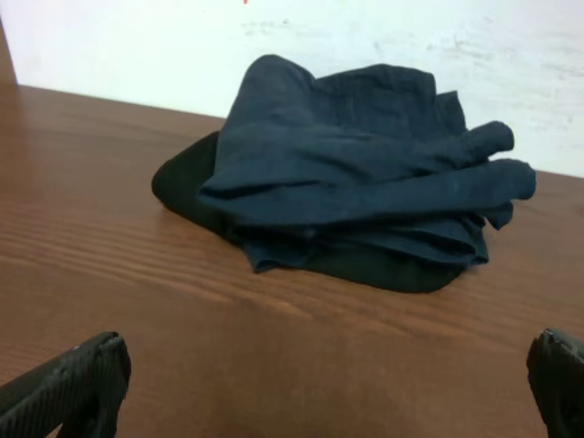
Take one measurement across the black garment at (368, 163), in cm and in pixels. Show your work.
Actual span ≈ 24.3 cm
Endpoints: (215, 163), (524, 163)
Span in the image = 524 - 215 = 309 px
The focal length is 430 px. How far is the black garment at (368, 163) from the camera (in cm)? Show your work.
Distance = focal length · actual span / span in the image = 430 · 24.3 / 309 = 33.8 cm
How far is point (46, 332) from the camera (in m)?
0.28
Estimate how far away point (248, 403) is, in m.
0.26
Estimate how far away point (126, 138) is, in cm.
53.7
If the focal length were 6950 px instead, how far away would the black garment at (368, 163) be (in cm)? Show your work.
Distance = focal length · actual span / span in the image = 6950 · 24.3 / 309 = 546.6 cm
